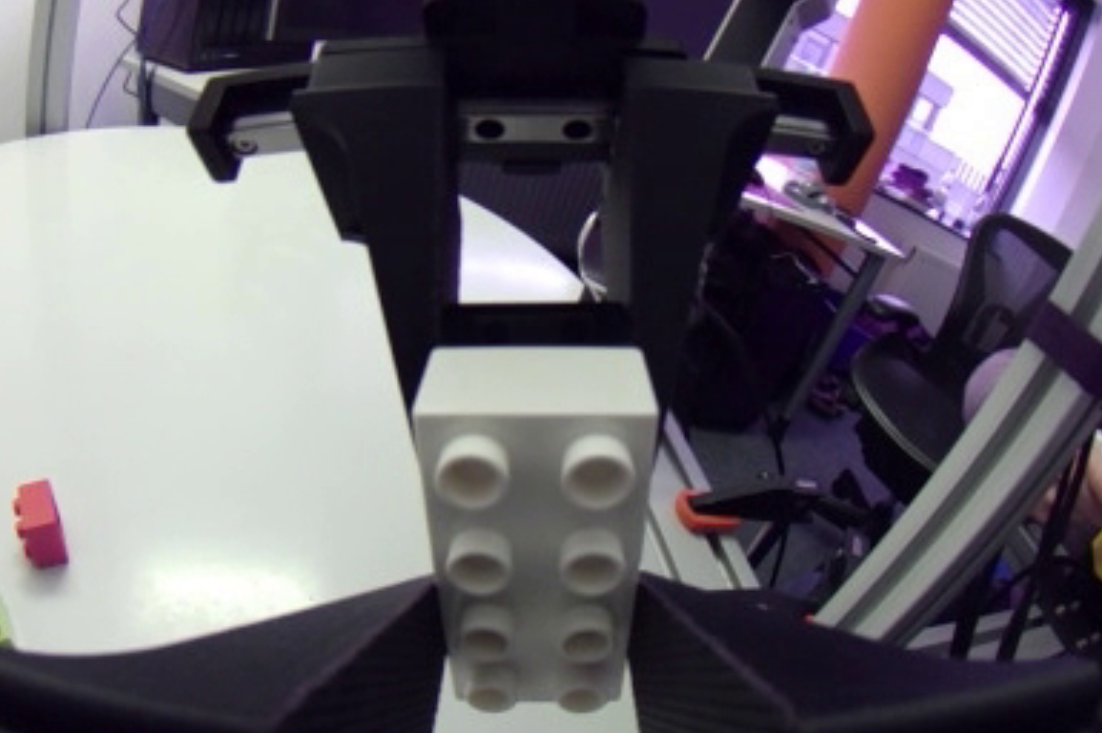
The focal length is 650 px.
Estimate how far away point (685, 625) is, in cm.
7.8
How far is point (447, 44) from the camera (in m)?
0.121
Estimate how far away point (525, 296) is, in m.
0.640
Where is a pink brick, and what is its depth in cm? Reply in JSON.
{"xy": [38, 522], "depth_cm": 24.5}
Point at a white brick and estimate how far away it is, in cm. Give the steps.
Location: (539, 522)
Edges: (430, 528), (645, 528)
Span in the image = 645 - 430 = 215 px
Real span: about 3.0 cm
Depth = focal length * real span / span in the image = 650 * 3.0 / 215 = 9.1 cm
